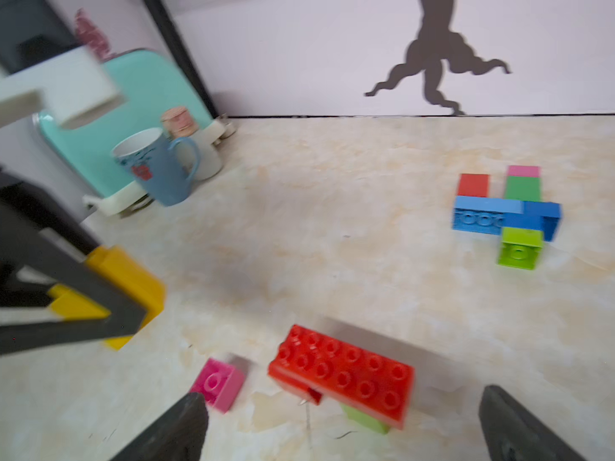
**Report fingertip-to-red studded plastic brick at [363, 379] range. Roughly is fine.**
About 10 centimeters.

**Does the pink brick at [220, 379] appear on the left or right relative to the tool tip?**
Left!

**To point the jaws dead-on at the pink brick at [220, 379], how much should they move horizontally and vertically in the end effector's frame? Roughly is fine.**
11 centimeters left, then 12 centimeters down.

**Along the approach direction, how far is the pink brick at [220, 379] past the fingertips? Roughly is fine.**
11 centimeters forward.

